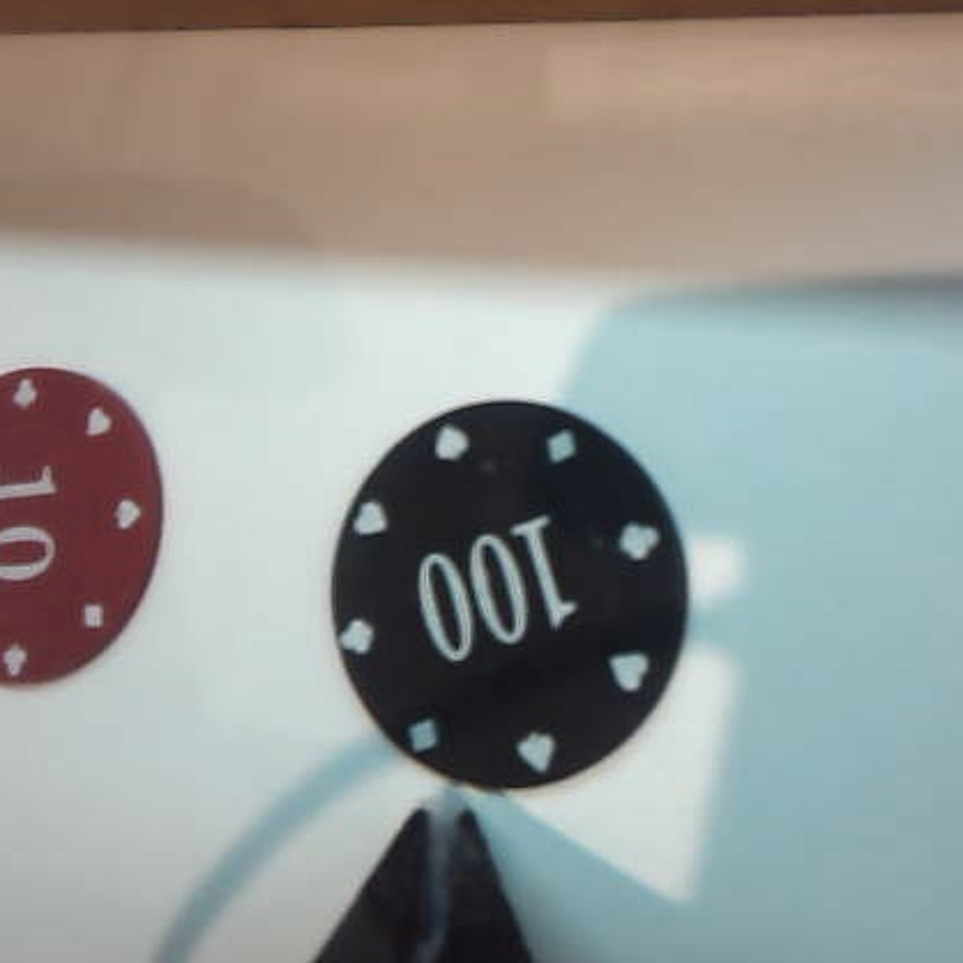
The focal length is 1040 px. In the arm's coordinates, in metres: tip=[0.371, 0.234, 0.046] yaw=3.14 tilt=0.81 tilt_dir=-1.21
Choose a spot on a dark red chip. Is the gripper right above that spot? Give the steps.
Dark red chip: at (33, 519)
Where the gripper would land: (496, 794)
Gap right in the picture: about -0.063 m
Gap up in the picture: about 0.028 m
Picture right, in the arm's axes = (cos(yaw), sin(yaw)) = (cos(3.14), sin(3.14)) = (-1.000, 0.002)
Picture up, in the arm's axes = (-sin(yaw), cos(yaw)) = (-0.002, -1.000)
Move = gap right * picture right + gap up * picture up = -0.063 * (-1.000, 0.002) + 0.028 * (-0.002, -1.000) = (0.063, -0.028) m
Target = tip + move = (0.371, 0.234) + (0.063, -0.028) = (0.434, 0.206) m
Distance to move = sqrt(0.063^2 + (-0.028)^2) = 0.069 m
Lined up (within 0.02 m)? 0.069 >= 0.02, so no
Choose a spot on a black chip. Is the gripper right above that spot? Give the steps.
Black chip: at (510, 565)
Where the gripper would land: (496, 794)
Gap right in the picture: about 0.001 m
Gap up in the picture: about 0.022 m
Picture right, in the arm's axes = (cos(yaw), sin(yaw)) = (cos(3.14), sin(3.14)) = (-1.000, 0.002)
Picture up, in the arm's axes = (-sin(yaw), cos(yaw)) = (-0.002, -1.000)
Move = gap right * picture right + gap up * picture up = 0.001 * (-1.000, 0.002) + 0.022 * (-0.002, -1.000) = (-0.001, -0.022) m
Target = tip + move = (0.371, 0.234) + (-0.001, -0.022) = (0.370, 0.212) m
Distance to move = sqrt((-0.001)^2 + (-0.022)^2) = 0.022 m
Lined up (within 0.02 m)? 0.022 >= 0.02, so no
